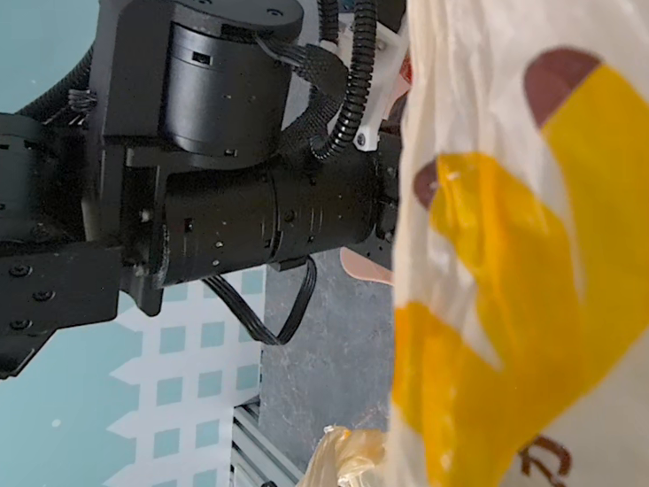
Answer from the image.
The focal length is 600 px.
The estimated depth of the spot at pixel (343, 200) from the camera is 30 centimetres.
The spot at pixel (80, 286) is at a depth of 25 centimetres.
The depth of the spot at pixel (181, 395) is 84 centimetres.
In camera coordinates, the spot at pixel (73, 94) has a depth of 24 centimetres.
